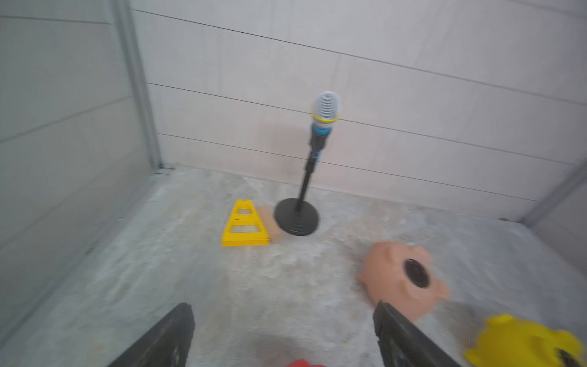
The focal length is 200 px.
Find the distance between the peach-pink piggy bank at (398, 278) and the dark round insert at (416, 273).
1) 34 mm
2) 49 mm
1
